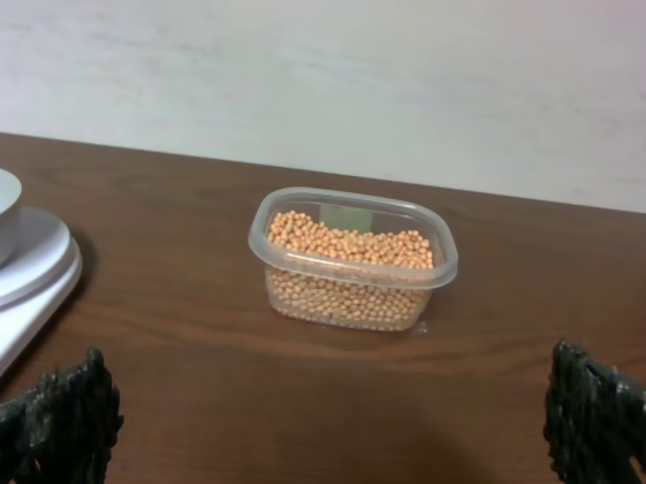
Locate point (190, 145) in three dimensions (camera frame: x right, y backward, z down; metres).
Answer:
(-0.181, -0.595, -0.132)

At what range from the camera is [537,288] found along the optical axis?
432mm

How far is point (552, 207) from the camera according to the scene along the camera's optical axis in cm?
60.7

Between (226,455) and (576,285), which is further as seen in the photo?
(576,285)

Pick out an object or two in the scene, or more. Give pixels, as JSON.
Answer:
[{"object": "beans", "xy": [347, 249]}]

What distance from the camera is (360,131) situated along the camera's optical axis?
23.00 inches

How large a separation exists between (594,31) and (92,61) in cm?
61.7

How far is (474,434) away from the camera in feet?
0.917

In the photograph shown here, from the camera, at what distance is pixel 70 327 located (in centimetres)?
31.8

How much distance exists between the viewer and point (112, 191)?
501 millimetres

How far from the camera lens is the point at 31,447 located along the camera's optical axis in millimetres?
69

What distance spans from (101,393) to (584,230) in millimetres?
611

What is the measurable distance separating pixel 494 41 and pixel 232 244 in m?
0.398

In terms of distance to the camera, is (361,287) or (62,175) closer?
(361,287)

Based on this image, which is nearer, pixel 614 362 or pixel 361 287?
pixel 361 287

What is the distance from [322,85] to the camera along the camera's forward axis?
554 mm

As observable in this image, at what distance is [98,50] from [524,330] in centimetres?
57.0

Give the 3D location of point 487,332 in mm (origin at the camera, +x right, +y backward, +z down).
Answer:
(139, -367, 76)
